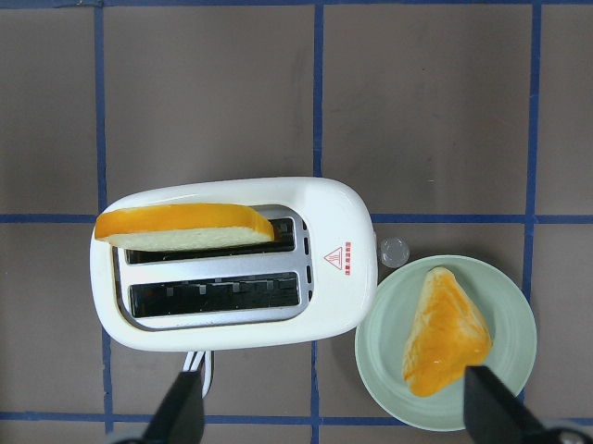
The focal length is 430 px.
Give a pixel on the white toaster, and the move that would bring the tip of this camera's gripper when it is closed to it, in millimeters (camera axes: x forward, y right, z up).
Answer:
(335, 313), offset (166, 15, -12)

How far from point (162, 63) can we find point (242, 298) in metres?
0.29

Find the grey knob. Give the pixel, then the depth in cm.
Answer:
(395, 250), 33.9 cm

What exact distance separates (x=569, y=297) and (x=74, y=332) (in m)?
0.58

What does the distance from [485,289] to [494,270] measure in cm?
3.1

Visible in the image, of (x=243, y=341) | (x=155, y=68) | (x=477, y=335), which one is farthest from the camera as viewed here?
(x=155, y=68)

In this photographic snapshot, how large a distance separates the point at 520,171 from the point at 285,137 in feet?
0.87

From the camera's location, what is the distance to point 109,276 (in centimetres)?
32.7

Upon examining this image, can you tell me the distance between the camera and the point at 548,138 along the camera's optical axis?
477mm

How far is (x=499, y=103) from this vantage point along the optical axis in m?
0.47

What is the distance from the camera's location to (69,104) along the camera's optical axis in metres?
0.48

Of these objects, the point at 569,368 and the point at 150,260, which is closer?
the point at 150,260

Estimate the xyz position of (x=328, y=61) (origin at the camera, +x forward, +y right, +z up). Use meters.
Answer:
(0.474, 0.029, 0.175)

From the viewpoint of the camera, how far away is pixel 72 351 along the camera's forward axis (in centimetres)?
50.5

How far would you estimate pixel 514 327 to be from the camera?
1.582 feet

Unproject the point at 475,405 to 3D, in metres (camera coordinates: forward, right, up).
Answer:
(0.137, 0.056, -0.060)

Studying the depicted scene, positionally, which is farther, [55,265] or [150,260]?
[55,265]

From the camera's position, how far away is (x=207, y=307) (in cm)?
34.5

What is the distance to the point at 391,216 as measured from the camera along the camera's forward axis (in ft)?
1.60

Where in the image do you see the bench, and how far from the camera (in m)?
(213, 92), 0.478 m
